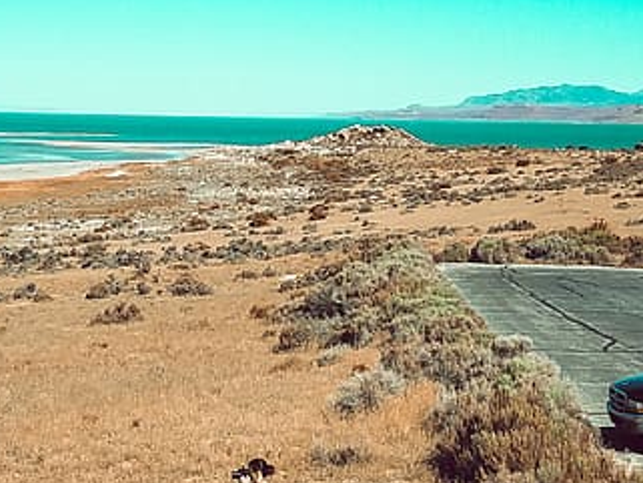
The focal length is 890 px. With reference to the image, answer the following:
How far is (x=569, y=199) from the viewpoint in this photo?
6349 cm

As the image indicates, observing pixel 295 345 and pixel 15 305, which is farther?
pixel 15 305

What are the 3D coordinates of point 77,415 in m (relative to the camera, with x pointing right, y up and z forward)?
(-4.79, -3.43, 17.28)

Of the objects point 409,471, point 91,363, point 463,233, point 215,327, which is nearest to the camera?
point 409,471

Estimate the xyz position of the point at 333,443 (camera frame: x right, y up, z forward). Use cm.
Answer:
(20, -348, 1518)

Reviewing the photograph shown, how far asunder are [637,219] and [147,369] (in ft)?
129

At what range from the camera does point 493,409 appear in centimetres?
1421

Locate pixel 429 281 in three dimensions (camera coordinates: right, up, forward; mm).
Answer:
(3444, -1316, 28559)

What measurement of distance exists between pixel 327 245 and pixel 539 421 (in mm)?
32227

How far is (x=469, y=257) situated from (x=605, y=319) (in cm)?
1491

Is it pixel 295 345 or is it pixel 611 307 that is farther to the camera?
pixel 611 307

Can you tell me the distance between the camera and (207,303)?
3017 cm

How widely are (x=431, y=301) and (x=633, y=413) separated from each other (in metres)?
11.1

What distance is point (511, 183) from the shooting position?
253ft

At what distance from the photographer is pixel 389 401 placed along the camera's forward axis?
1701 centimetres

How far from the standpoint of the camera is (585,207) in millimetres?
59399

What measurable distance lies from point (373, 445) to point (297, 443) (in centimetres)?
133

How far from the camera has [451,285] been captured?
3008 centimetres

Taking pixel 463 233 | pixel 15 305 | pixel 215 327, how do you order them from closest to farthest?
pixel 215 327, pixel 15 305, pixel 463 233

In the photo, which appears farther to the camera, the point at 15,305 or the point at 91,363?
the point at 15,305

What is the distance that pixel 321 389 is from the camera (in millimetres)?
18911

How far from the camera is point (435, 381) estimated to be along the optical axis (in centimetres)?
1811

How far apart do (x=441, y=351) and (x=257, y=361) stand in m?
4.89
